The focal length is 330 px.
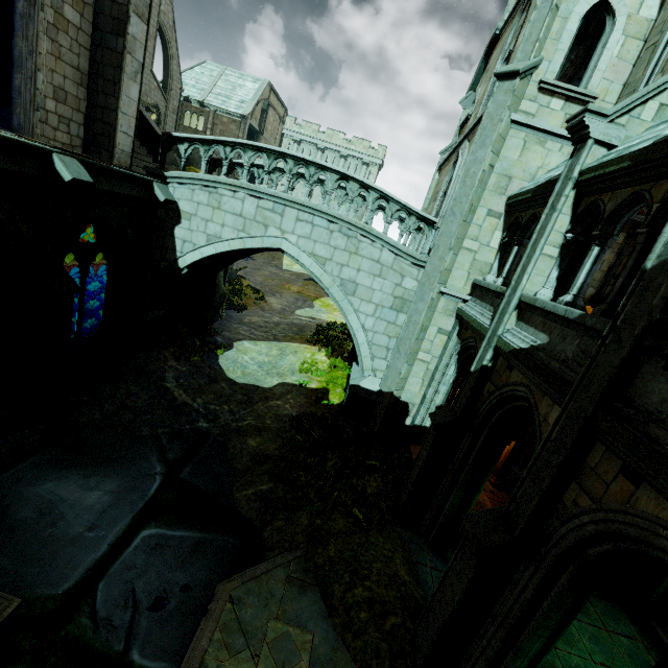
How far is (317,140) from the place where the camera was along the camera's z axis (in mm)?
44344

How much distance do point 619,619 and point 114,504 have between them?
11.6 metres

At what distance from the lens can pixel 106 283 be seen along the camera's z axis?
10.4 metres

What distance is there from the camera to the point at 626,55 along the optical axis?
8250 mm

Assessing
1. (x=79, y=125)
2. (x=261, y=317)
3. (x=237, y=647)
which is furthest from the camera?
(x=261, y=317)

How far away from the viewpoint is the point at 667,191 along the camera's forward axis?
4344 mm

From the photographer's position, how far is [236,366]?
1384 cm

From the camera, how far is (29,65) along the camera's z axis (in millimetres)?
8484

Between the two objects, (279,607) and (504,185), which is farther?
(504,185)

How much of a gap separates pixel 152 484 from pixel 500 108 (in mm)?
12614

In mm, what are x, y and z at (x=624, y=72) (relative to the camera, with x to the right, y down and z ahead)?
(7255, -6525, 8336)

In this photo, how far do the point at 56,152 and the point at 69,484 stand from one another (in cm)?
695

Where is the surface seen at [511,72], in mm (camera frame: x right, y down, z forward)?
(4383, -6440, 8227)

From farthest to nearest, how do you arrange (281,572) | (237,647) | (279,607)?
(281,572) > (279,607) > (237,647)

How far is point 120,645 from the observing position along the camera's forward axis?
5043 mm

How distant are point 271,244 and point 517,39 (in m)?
9.50

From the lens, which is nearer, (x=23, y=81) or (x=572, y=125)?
(x=572, y=125)

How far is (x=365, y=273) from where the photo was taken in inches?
416

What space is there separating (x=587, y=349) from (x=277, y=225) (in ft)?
28.5

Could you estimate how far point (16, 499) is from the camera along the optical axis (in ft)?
21.6

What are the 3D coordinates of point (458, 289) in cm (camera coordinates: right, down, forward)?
(378, -134, 1012)

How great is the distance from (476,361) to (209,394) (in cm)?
857

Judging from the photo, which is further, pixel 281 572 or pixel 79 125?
pixel 79 125
